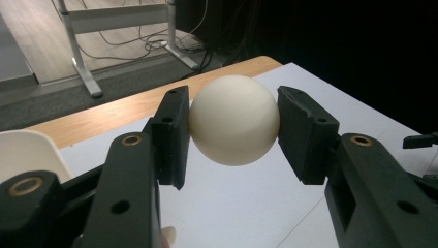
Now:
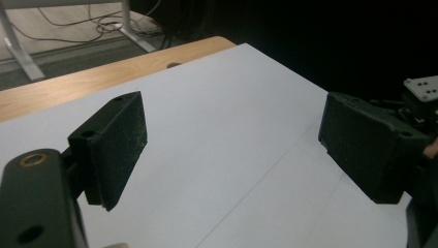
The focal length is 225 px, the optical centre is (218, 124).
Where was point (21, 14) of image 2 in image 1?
[85, 37]
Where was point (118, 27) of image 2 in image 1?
[163, 44]
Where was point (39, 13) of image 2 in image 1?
[99, 35]
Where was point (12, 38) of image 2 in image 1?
[78, 58]
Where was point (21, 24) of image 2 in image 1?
[84, 45]
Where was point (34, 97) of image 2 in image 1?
[105, 117]
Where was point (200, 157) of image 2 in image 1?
[253, 180]
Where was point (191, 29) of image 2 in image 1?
[232, 45]
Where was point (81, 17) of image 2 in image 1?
[132, 36]
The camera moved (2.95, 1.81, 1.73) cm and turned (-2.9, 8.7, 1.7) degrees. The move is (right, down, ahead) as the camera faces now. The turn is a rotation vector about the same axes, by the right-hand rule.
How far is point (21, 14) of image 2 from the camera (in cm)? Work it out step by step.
Match in image 1: (85, 37)
Lens distortion: small
With the camera's turn undone = (85, 37) rotated by (2.9, -8.7, -1.7) degrees = (27, 18)
Shift in x = 27 - 21 = 6 px, too small to triangulate
Estimated depth ~ 182.1 cm
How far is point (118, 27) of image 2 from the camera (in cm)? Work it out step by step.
Match in image 1: (163, 44)
Lens distortion: small
With the camera's turn undone = (163, 44) rotated by (2.9, -8.7, -1.7) degrees = (121, 29)
Shift in x = 121 - 118 = 3 px, too small to triangulate
Estimated depth ~ 200.9 cm
